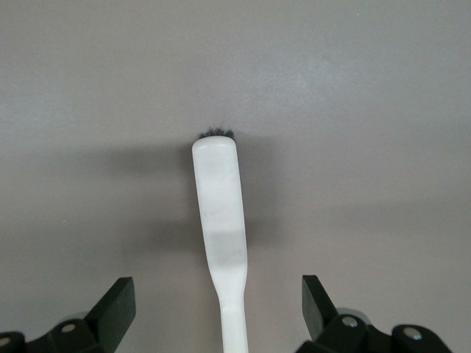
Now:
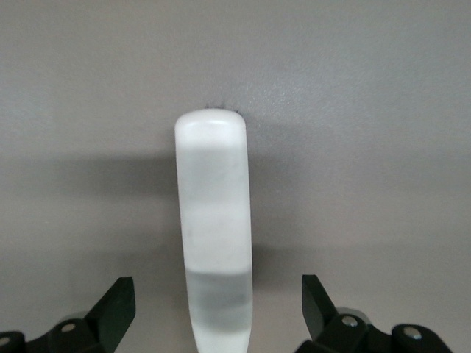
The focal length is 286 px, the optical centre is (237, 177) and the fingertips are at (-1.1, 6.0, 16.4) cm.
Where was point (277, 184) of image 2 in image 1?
[261, 177]
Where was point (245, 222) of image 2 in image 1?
[239, 205]
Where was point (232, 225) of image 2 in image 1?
[230, 206]
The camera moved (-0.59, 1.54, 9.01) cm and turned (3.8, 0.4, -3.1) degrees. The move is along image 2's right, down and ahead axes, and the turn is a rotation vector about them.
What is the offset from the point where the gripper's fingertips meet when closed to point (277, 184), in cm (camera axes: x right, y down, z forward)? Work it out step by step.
Same point in image 1: (261, 177)
Lens distortion: small
Without the rotation = (261, 177) rotated by (-3.8, -0.4, 3.1) degrees = (258, 197)
Parallax in x = 258 - 277 = -19 px
Pixels from centre = 258 - 237 = 21 px
Depth = (focal length * move right - pixels from centre * move ahead) / parallax = (286 * (-0.59) - 21 * 9.01) / (-19) = (-168.74 - 189.21) / (-19) = -357.95 / (-19) = 18.8 cm
Right of the camera = (x - centre x) * depth / focal length = (277 - 237) * 18.8 / 286 = 2.6 cm
Down from the camera = (y - centre y) * depth / focal length = (184 - 177) * 18.8 / 286 = 0.5 cm
From the fingertips = (right, down, depth) - fingertips = (2.6, 0.5, 18.8) - (-1.1, 6.0, 16.4) = (3.7, -5.5, 2.4) cm
Between the fingers? no
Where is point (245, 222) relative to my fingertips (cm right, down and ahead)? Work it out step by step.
Same point in image 1: (239, 205)
Lens distortion: small
Without the rotation = (239, 205) rotated by (-3.8, -0.4, 3.1) degrees = (235, 224)
Parallax in x = 235 - 245 = -10 px
Pixels from centre = 235 - 237 = -2 px
Depth = (focal length * move right - pixels from centre * move ahead) / parallax = (286 * (-0.59) - (-2) * 9.01) / (-10) = (-168.74 - (-18.02)) / (-10) = -150.72 / (-10) = 15.1 cm
Right of the camera = (x - centre x) * depth / focal length = (245 - 237) * 15.1 / 286 = 0.4 cm
Down from the camera = (y - centre y) * depth / focal length = (222 - 177) * 15.1 / 286 = 2.4 cm
From the fingertips = (right, down, depth) - fingertips = (0.4, 2.4, 15.1) - (-1.1, 6.0, 16.4) = (1.5, -3.6, -1.3) cm
Between the fingers? no
